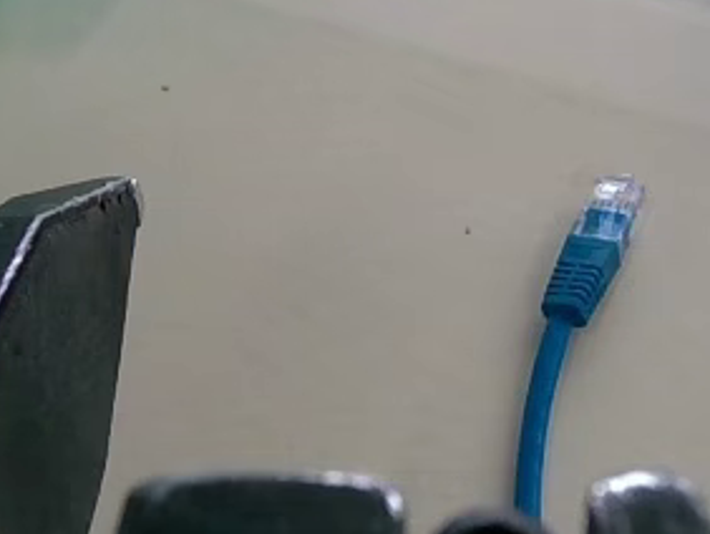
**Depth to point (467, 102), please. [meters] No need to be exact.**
approximately 0.23 m

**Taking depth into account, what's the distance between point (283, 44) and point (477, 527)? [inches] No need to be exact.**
approximately 8 in

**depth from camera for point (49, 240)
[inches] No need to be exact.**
approximately 3 in

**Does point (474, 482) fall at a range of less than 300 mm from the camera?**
yes

